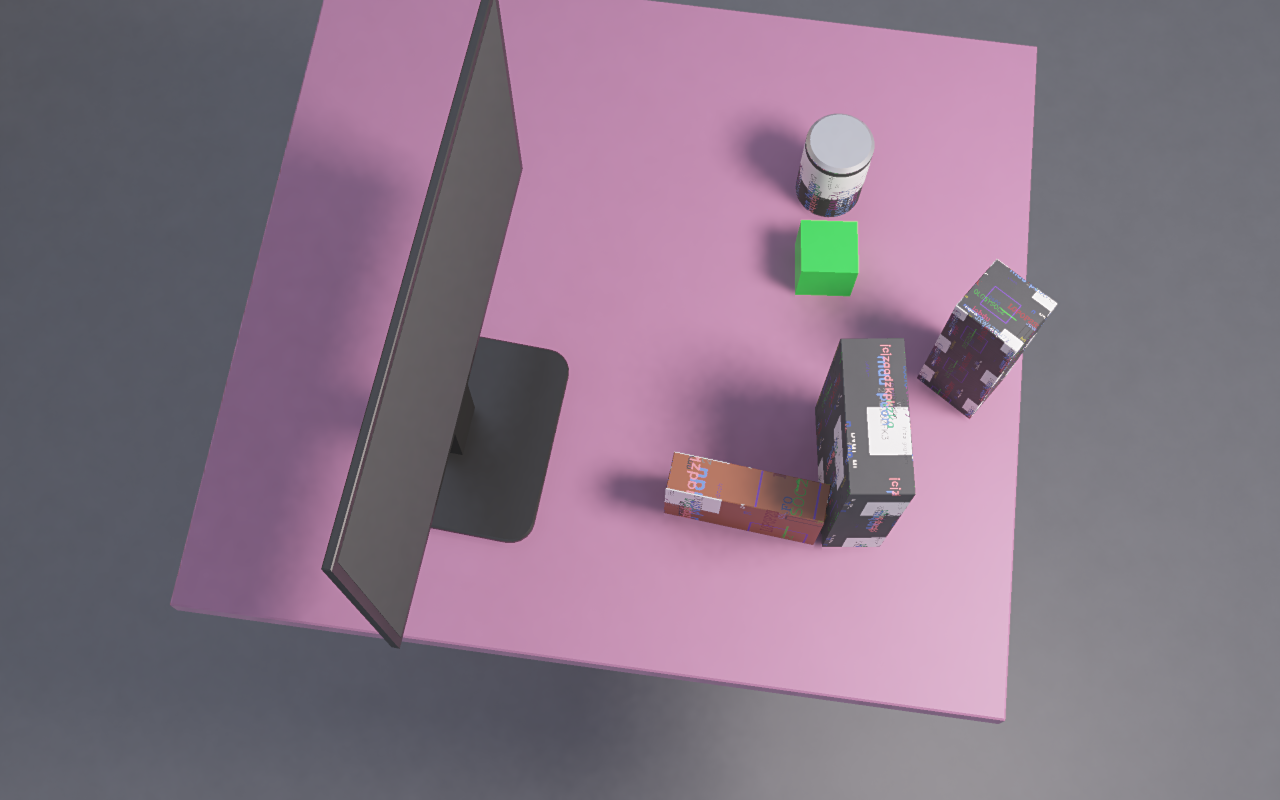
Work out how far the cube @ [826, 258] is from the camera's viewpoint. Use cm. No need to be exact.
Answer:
152 cm
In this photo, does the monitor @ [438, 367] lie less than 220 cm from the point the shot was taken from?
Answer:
yep
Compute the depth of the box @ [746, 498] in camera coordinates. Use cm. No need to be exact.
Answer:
140 cm
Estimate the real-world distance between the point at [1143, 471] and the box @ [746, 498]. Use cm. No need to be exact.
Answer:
120 cm
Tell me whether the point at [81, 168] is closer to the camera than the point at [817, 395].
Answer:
nope
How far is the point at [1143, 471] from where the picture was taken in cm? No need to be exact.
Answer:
234 cm
